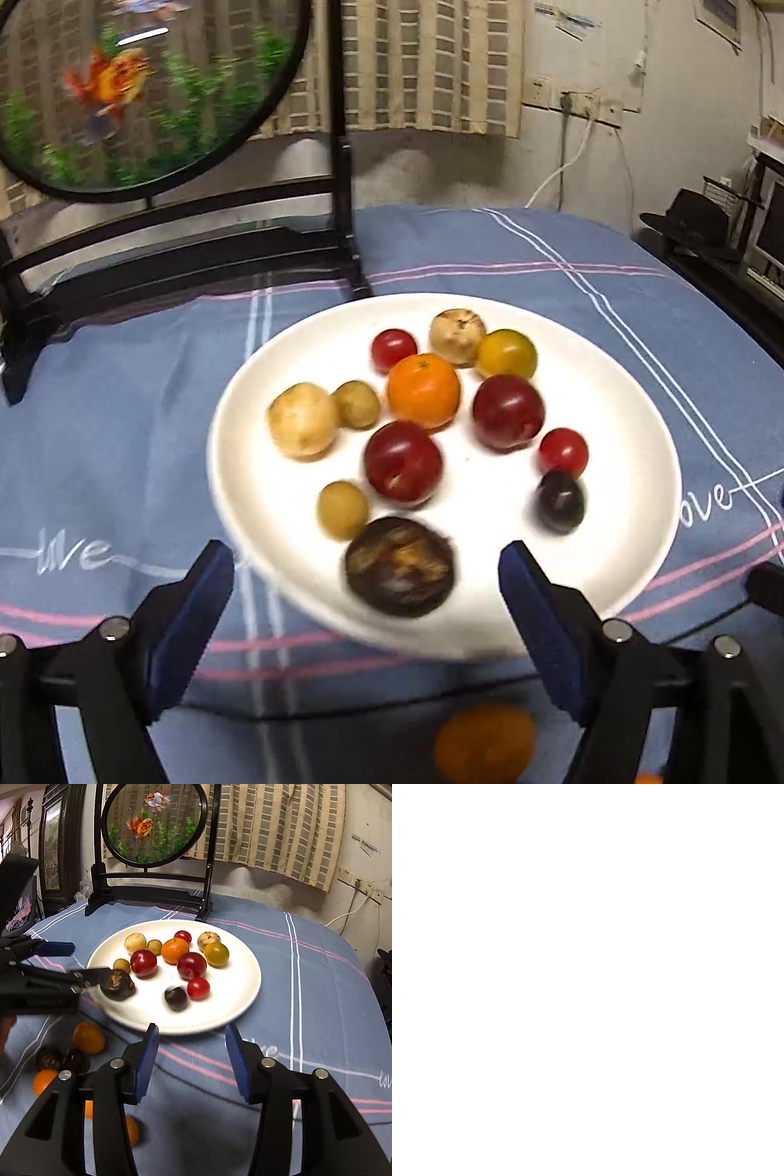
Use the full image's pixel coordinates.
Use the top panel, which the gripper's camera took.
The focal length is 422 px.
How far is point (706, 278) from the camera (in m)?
0.79
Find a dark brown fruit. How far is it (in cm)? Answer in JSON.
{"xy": [399, 568], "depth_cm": 15.1}
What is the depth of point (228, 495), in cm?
17.8
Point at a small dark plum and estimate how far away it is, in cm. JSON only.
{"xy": [560, 503], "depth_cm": 17.5}
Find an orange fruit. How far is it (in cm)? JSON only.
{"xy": [485, 745], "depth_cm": 10.8}
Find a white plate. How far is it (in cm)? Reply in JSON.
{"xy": [638, 423], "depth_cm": 21.4}
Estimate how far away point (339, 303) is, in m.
0.36
